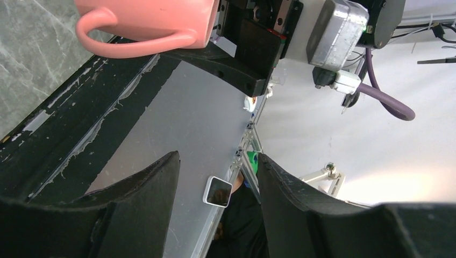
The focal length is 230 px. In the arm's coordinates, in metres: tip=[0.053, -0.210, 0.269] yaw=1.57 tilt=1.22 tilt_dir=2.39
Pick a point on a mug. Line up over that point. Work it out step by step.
Mug: at (168, 24)
Spot straight below the gripper: (27, 129)
Error right in the image ≈ 0.019 m
Error up in the image ≈ 0.095 m
Image right, in the arm's axes = (cos(yaw), sin(yaw)) = (cos(1.57), sin(1.57)) = (0.001, 1.000)
Image up, in the arm's axes = (-sin(yaw), cos(yaw)) = (-1.000, 0.001)
Move = error right × image right + error up × image up = 0.019 × (0.001, 1.000) + 0.095 × (-1.000, 0.001) = (-0.095, 0.019) m
New position = tip + move = (0.053, -0.210) + (-0.095, 0.019) = (-0.042, -0.191) m
Distance to move = √((-0.095)² + 0.019²) = 0.097 m
Lined up before the move (within 0.02 m)? 0.097 ≥ 0.02, so no
